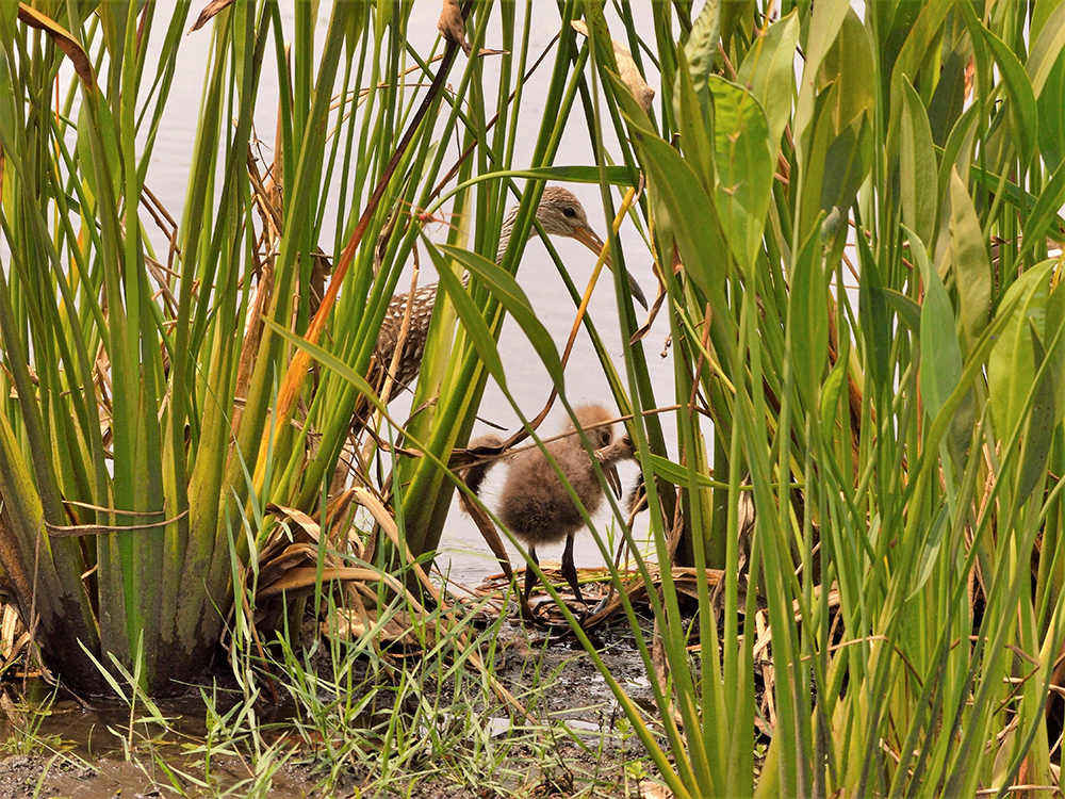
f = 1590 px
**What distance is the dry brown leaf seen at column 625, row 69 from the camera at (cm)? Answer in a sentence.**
From the lens, the dry brown leaf seen at column 625, row 69 is about 150.1cm away.

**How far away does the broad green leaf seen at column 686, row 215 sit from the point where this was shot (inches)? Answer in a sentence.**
The camera is separated from the broad green leaf seen at column 686, row 215 by 56.4in.

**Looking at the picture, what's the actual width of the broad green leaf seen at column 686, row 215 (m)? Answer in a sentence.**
The estimated width of the broad green leaf seen at column 686, row 215 is 0.051m.

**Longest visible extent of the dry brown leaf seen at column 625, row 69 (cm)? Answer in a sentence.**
The estimated length of the dry brown leaf seen at column 625, row 69 is 10.3cm.

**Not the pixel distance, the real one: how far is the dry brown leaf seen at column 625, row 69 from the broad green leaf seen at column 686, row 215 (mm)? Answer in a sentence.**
The actual distance between the dry brown leaf seen at column 625, row 69 and the broad green leaf seen at column 686, row 215 is close to 168mm.

